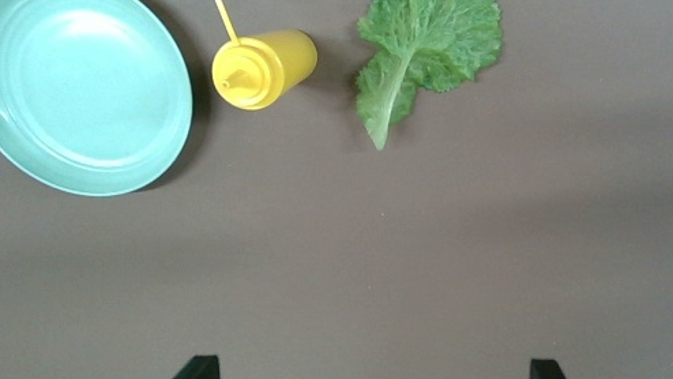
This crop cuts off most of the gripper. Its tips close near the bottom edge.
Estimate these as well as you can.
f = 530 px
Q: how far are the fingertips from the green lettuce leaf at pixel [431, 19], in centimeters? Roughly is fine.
~35 centimeters
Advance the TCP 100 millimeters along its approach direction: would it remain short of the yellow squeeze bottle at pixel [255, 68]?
yes
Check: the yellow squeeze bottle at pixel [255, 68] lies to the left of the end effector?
yes
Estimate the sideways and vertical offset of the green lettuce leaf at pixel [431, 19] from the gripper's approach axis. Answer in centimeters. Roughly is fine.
right: 3 centimeters, up: 16 centimeters
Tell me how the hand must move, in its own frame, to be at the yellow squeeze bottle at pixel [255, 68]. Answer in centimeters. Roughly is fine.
left: 9 centimeters, up: 11 centimeters, forward: 19 centimeters
